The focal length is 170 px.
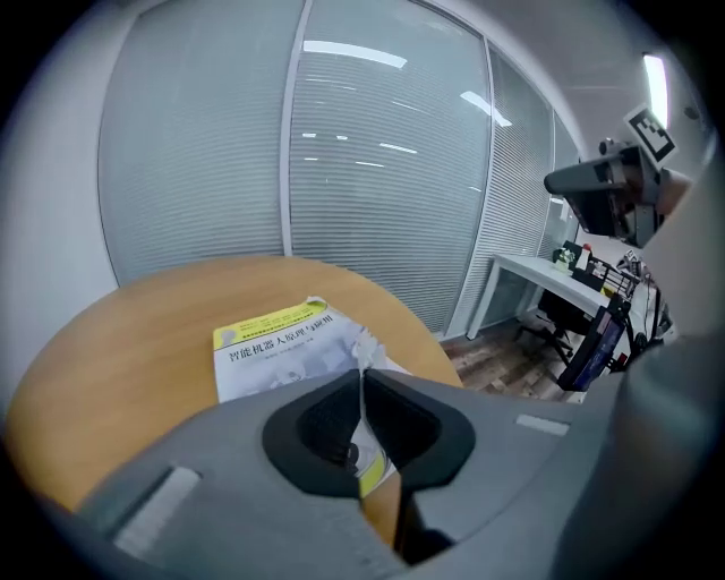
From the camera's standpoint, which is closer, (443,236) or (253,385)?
(253,385)

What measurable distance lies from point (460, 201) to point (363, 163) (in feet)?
1.920

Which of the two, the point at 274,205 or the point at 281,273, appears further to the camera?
the point at 274,205

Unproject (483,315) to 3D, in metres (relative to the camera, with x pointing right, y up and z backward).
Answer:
(0.977, -0.230, -1.213)

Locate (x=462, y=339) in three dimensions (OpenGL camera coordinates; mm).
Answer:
(866, -452, -1326)

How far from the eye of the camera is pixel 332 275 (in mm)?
459

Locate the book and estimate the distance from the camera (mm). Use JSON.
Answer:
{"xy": [278, 346], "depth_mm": 199}

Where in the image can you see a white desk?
(545, 278)

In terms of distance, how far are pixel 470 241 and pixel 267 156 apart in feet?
3.841

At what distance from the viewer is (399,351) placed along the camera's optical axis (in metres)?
0.225

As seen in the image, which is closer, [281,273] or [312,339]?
[312,339]

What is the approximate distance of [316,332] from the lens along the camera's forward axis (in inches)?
8.99

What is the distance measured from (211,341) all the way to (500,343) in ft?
6.132

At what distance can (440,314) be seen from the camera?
1176 mm

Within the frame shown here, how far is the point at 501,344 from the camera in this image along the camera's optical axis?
1.255m

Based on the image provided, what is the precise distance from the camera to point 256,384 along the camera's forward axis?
14.7 centimetres

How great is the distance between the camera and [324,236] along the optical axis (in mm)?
717

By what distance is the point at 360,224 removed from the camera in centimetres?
74.1

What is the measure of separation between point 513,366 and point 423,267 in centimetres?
114.0
